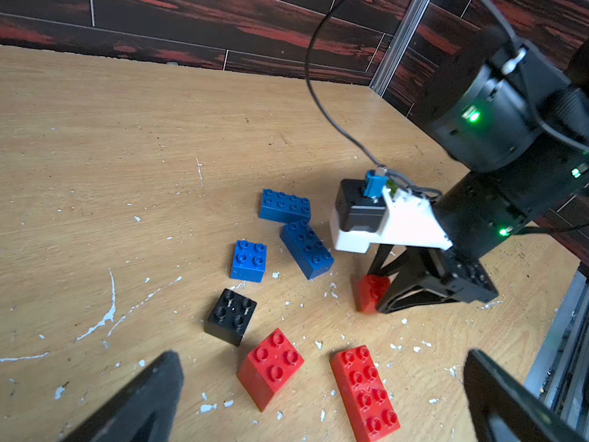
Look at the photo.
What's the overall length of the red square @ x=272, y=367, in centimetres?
about 4.7 cm
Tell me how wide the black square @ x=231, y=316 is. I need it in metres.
about 0.032 m
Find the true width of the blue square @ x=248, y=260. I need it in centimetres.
about 3.2 cm
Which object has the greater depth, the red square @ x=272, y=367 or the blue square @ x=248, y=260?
the blue square
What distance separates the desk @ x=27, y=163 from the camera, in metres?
about 0.290 m
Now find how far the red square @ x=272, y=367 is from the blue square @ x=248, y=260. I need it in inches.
about 4.0 in
